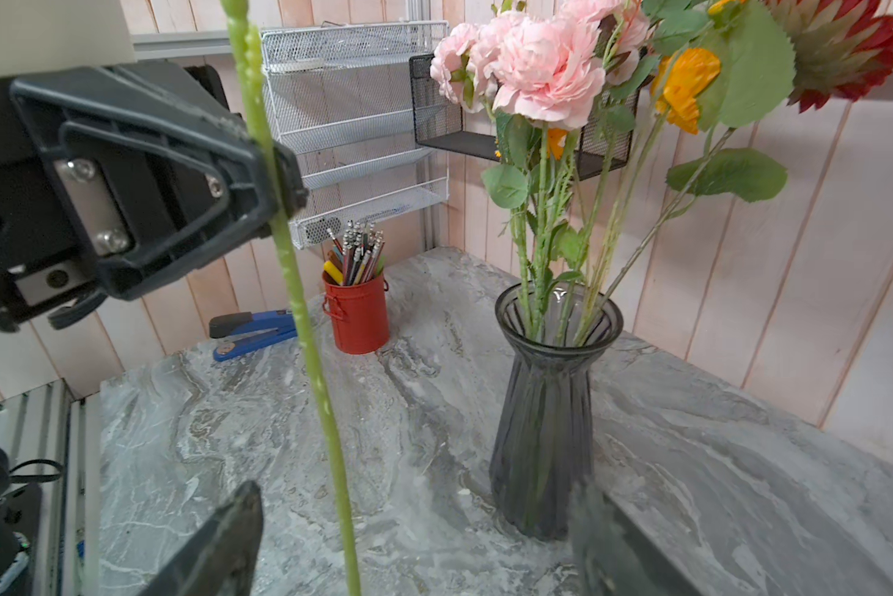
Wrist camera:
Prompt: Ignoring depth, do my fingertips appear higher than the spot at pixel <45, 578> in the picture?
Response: Yes.

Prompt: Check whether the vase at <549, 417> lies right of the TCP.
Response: Yes.

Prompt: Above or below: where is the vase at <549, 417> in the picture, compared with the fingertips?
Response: Above.

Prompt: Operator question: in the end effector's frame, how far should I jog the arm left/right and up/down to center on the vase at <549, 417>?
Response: Right by 0.107 meters, down by 0.169 meters.

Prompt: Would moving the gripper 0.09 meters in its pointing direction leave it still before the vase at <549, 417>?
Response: Yes.

